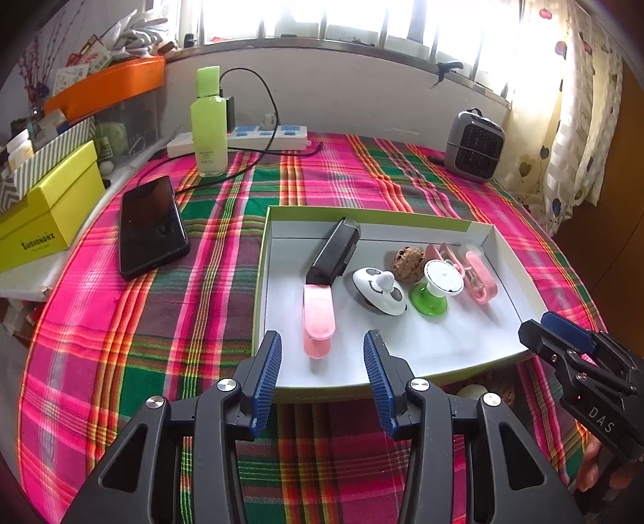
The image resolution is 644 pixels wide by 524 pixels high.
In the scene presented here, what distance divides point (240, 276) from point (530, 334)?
0.222m

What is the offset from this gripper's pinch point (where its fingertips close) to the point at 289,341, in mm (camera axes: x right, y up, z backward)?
(-21, -9, -26)

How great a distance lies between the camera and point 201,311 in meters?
0.165

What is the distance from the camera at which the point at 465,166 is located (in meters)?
0.382

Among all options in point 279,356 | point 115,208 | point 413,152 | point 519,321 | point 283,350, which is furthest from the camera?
point 413,152

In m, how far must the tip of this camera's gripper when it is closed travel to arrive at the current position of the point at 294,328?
0.038

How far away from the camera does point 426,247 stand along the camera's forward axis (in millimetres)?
219

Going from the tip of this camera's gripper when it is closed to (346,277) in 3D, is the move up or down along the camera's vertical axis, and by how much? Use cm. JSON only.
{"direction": "up", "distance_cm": 3.2}

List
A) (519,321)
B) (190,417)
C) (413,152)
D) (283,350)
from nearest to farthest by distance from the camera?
1. (190,417)
2. (283,350)
3. (519,321)
4. (413,152)

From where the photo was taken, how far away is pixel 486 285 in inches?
7.14

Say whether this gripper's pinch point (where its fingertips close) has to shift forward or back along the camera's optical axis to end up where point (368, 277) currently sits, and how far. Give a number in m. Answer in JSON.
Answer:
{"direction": "forward", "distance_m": 0.041}

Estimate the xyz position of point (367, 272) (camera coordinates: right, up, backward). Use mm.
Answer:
(33, 1, -177)

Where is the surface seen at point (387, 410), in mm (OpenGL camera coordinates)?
(22, -46, -72)

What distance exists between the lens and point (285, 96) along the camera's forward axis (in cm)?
46.0

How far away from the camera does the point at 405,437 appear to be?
0.063 m

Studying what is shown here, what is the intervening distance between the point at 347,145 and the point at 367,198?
201 millimetres

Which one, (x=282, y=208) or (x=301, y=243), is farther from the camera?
(x=301, y=243)

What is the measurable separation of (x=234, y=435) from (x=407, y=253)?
17.1cm

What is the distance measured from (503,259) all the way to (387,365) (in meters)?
0.217

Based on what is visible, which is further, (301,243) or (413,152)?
(413,152)

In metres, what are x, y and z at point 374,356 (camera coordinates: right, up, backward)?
(0.021, -0.034, -0.096)

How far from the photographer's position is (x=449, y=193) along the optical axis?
335 millimetres

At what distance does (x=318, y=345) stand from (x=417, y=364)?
70 millimetres

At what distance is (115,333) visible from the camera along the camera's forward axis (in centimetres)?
14.0

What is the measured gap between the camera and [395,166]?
38.0cm

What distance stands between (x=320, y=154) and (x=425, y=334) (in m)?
0.329

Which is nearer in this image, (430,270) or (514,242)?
(430,270)
